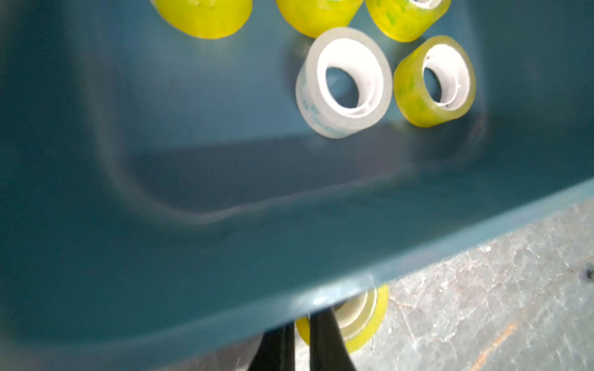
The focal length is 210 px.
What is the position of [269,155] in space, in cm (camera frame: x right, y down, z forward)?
(-1.5, -1.2, 10.5)

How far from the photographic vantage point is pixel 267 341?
6.3 centimetres

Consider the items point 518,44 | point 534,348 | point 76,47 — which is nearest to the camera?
point 76,47

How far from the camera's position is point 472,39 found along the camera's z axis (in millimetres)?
145

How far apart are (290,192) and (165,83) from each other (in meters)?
0.074

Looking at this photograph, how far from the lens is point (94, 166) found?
0.257 feet

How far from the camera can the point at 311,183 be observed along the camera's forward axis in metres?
0.110

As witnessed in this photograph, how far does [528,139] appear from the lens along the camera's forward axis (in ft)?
0.400

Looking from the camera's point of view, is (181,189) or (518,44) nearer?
(181,189)

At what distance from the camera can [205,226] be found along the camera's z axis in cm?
9.1

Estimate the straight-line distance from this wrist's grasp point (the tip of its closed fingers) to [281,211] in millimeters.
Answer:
37

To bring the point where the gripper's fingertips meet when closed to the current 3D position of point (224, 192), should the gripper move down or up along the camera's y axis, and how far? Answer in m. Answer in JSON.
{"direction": "up", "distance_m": 0.045}

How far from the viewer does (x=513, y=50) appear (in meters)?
0.129

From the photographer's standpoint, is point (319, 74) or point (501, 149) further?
point (501, 149)

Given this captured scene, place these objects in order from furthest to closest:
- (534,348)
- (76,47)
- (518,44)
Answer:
(534,348)
(518,44)
(76,47)

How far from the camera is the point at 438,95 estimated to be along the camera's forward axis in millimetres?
140

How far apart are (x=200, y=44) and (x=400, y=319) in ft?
0.589

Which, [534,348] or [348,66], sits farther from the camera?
[534,348]

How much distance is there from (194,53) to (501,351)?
0.262 meters

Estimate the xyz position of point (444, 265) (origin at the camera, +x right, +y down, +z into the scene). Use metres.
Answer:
(0.096, 0.054, 0.138)

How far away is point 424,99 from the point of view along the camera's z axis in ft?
0.390

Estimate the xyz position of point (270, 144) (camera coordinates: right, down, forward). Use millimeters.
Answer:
(-15, -17, 106)

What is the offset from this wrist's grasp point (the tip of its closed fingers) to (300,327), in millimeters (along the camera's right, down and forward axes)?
(0, 17, 6)

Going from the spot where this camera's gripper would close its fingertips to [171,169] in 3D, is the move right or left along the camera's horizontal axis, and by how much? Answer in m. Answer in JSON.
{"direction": "left", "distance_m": 0.057}

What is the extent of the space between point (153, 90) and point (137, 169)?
0.112 feet

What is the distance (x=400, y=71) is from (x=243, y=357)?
0.171m

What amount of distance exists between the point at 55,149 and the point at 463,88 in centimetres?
19.4
